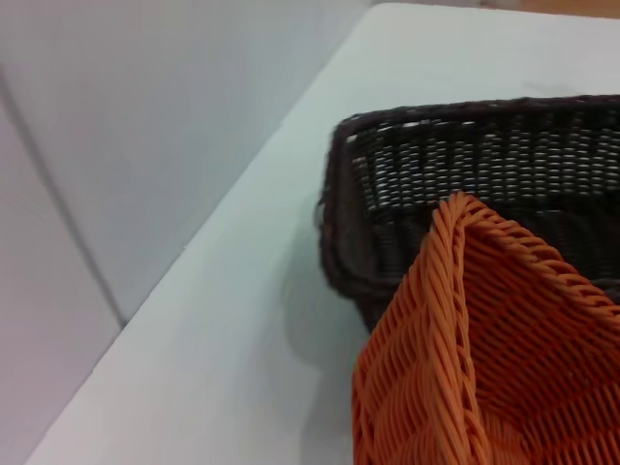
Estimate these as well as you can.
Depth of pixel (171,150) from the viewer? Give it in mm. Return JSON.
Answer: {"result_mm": 505}
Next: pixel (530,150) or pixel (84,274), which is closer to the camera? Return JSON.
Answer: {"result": "pixel (84,274)"}
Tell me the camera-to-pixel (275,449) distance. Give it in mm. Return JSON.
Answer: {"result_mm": 409}
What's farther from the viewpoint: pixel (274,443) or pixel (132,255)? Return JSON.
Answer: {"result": "pixel (132,255)"}
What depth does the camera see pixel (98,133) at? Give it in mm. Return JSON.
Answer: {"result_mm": 417}
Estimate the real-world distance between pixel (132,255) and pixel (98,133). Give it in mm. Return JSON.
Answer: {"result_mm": 111}
